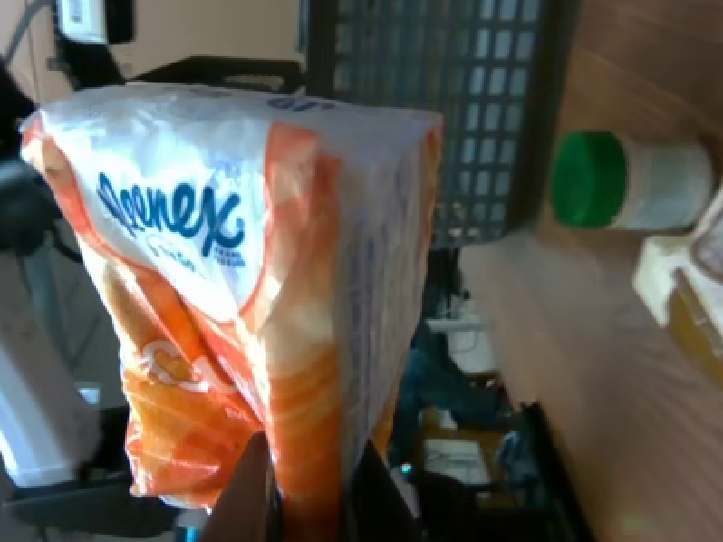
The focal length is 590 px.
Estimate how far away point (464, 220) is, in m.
0.653
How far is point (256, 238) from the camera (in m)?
0.062
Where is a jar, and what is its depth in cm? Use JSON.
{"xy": [631, 180], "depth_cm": 37.2}
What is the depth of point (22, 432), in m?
0.420
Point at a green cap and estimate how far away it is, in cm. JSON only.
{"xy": [591, 171], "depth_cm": 37.5}
